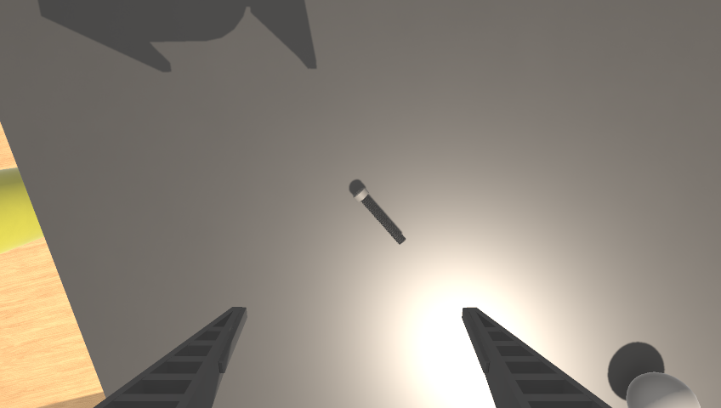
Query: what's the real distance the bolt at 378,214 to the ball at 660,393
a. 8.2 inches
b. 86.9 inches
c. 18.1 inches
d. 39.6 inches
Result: a
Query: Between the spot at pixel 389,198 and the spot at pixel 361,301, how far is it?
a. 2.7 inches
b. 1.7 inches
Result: a
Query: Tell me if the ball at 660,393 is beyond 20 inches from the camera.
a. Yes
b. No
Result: b
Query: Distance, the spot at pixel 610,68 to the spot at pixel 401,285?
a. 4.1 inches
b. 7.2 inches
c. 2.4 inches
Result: b
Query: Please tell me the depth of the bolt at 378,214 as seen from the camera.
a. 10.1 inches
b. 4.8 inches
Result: a
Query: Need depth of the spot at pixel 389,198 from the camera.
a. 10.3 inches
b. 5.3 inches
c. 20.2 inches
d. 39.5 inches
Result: a
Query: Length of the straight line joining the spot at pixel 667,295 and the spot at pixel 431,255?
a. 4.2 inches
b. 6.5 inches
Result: b
